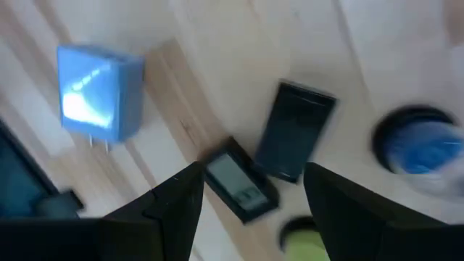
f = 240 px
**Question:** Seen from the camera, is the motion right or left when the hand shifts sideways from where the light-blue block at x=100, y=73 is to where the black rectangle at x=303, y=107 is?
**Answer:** right

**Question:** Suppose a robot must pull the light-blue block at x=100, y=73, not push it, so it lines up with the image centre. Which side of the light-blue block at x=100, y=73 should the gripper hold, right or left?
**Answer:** right

